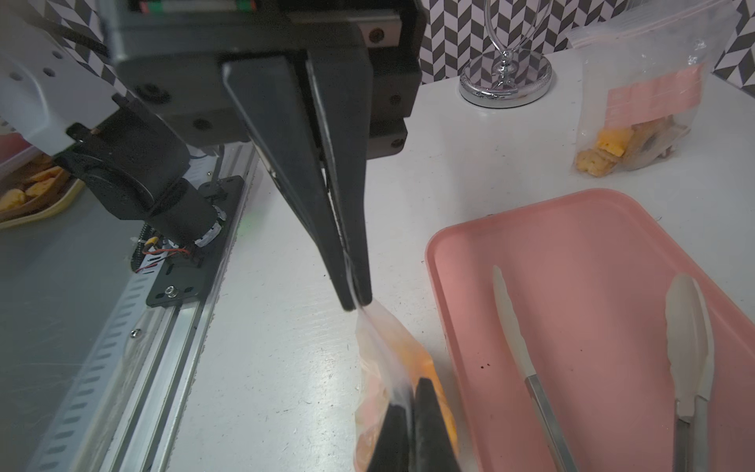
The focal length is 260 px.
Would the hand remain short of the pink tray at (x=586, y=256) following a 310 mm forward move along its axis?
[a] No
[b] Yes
[a]

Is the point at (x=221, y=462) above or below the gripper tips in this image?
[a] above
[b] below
[b]

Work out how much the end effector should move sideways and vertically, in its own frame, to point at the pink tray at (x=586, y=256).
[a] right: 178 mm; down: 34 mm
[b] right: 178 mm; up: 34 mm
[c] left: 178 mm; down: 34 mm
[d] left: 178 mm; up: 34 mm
[a]

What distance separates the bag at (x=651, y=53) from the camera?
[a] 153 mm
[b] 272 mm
[b]

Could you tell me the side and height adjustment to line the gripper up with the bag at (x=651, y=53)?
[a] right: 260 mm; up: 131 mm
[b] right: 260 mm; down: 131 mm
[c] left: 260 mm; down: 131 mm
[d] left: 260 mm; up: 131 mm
[a]

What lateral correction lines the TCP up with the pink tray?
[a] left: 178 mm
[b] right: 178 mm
[b]

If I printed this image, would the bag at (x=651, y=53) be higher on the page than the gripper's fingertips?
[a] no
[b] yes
[b]

